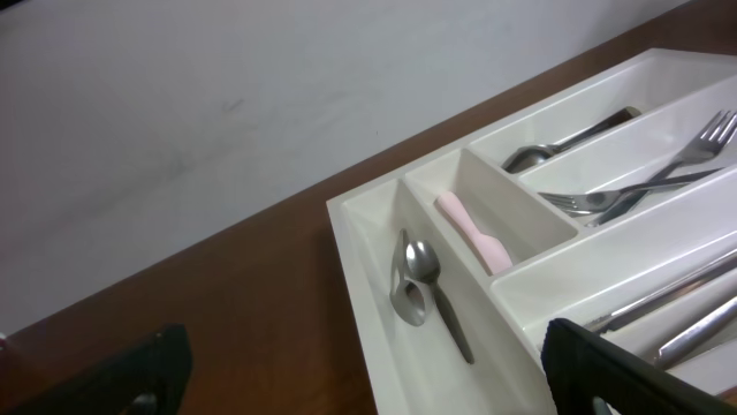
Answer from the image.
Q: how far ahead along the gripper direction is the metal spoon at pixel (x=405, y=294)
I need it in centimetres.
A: 19.4 centimetres
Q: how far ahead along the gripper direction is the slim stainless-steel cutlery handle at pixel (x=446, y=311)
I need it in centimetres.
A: 16.7 centimetres
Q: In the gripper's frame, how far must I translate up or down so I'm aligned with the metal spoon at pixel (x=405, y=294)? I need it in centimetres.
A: down 14.2 centimetres
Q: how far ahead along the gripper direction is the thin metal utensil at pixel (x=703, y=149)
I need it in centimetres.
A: 25.9 centimetres
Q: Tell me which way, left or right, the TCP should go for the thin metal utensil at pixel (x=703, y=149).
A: right
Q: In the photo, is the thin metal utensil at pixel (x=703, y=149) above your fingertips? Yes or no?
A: yes
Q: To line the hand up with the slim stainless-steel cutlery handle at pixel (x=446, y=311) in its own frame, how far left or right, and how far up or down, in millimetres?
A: right 63 millimetres; down 138 millimetres
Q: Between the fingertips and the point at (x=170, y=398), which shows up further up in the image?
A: the fingertips
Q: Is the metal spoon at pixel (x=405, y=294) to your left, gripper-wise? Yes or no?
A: no
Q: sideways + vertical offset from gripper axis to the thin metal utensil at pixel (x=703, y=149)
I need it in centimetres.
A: right 30.6 centimetres; down 2.8 centimetres
